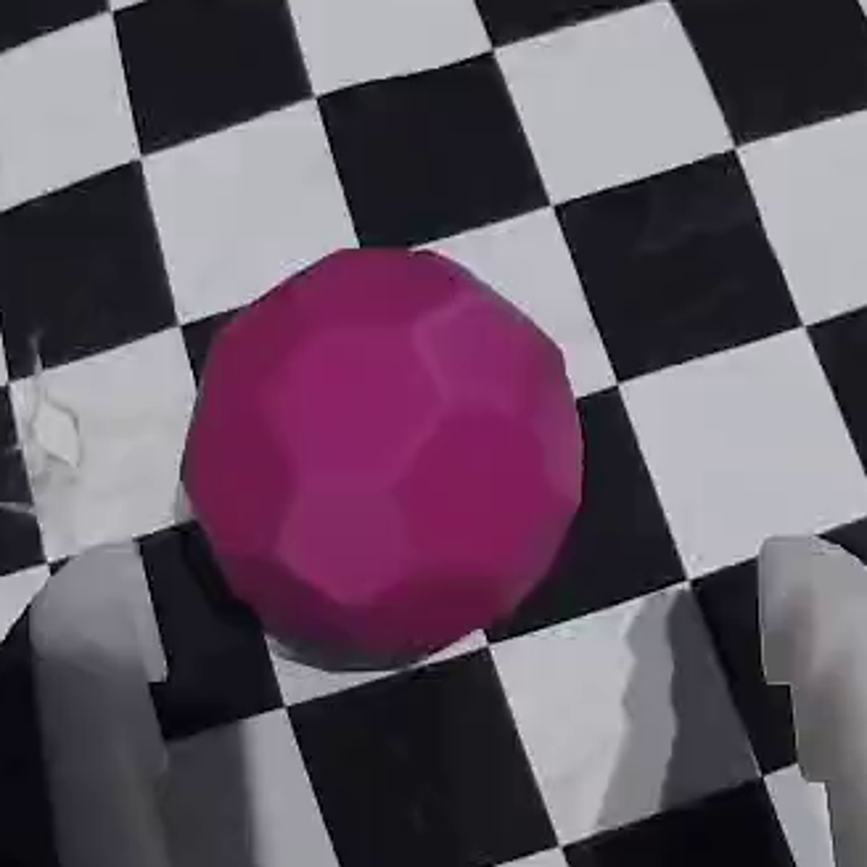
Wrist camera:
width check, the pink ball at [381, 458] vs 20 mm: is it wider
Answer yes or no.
Yes
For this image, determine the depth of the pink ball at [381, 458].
About 0.106 m.
